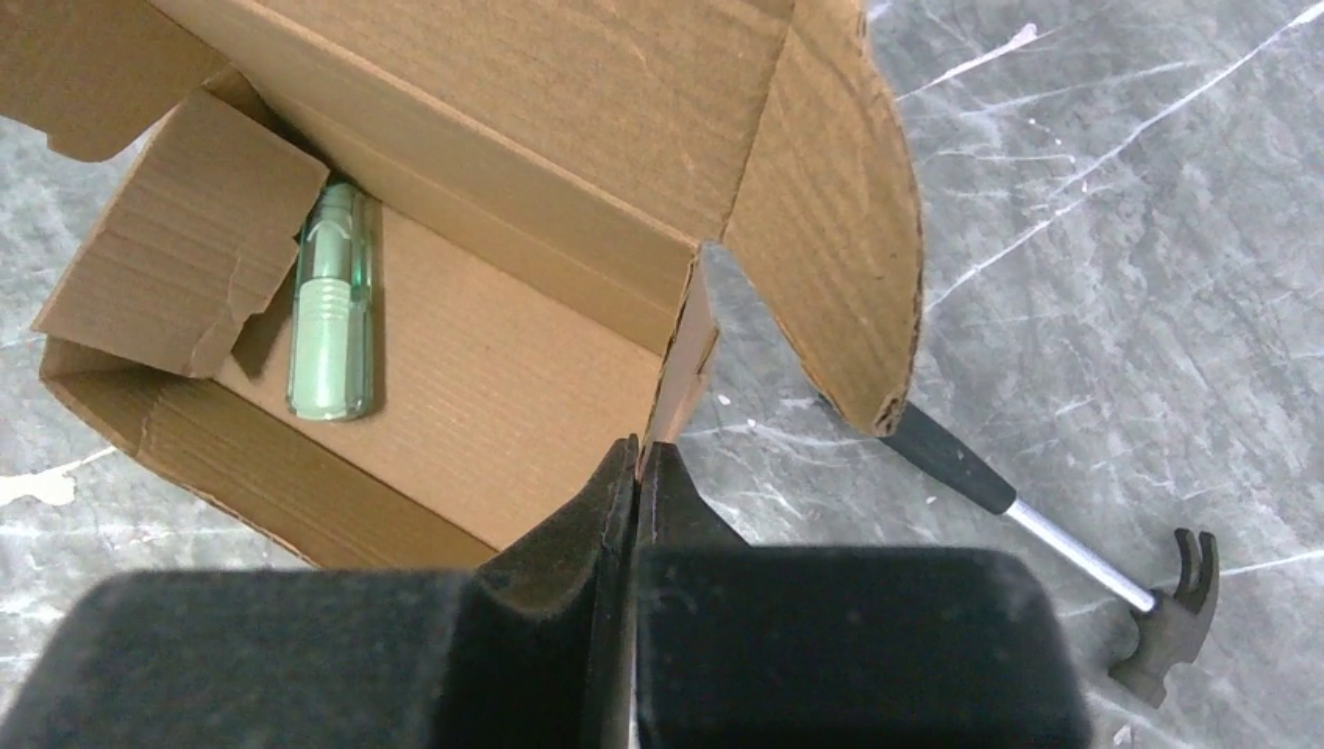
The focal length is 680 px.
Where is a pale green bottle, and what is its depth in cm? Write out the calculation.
Pixel: (328, 397)
Edges: (330, 181), (330, 420)
Span in the image = 420 - 181 = 239 px
Physical span ≈ 8.4 cm
Distance from the camera = focal length * physical span / span in the image = 680 * 8.4 / 239 = 23.9 cm
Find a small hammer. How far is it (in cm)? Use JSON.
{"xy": [1174, 617], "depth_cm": 24.2}
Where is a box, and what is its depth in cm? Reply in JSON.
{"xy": [572, 136], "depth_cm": 9.8}
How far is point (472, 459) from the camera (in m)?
0.244
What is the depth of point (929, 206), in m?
0.264
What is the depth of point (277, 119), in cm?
21.4
